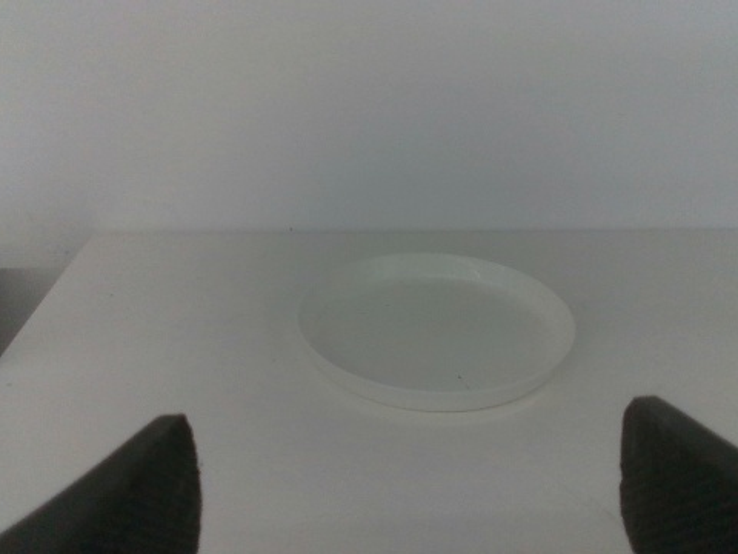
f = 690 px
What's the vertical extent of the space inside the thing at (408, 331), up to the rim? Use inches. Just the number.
0.6
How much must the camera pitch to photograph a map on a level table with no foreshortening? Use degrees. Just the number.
64
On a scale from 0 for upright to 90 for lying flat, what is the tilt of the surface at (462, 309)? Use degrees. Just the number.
89
